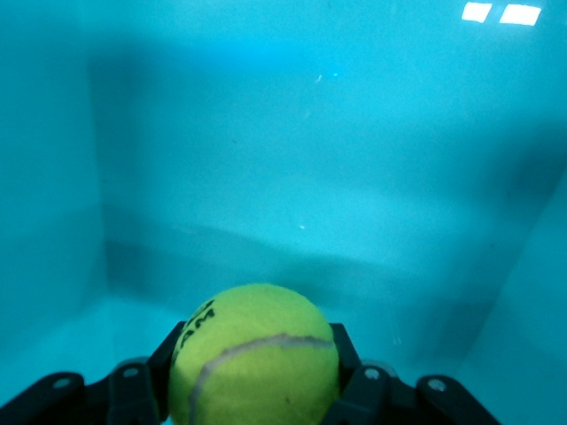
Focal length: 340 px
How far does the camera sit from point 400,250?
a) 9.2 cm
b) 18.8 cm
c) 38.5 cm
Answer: b) 18.8 cm
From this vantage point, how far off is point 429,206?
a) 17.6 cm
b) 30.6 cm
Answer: a) 17.6 cm
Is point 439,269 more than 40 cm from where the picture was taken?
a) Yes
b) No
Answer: b) No
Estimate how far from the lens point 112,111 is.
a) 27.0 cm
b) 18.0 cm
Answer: b) 18.0 cm
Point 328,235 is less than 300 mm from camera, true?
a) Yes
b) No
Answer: a) Yes
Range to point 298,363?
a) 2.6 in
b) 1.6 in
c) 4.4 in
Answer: c) 4.4 in
